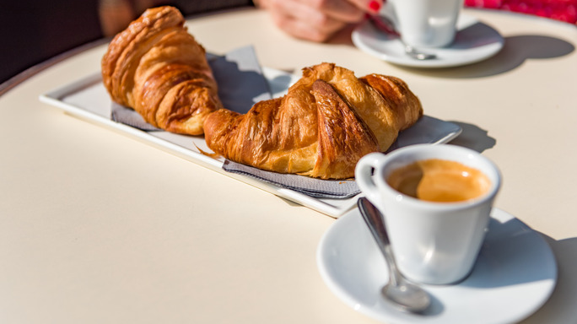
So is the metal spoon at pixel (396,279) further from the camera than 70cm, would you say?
no
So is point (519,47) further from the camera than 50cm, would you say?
yes
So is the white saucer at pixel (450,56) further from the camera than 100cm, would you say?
no
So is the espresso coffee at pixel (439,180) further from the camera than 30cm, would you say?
yes
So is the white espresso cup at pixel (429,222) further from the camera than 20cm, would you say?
yes
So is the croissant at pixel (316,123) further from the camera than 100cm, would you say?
no
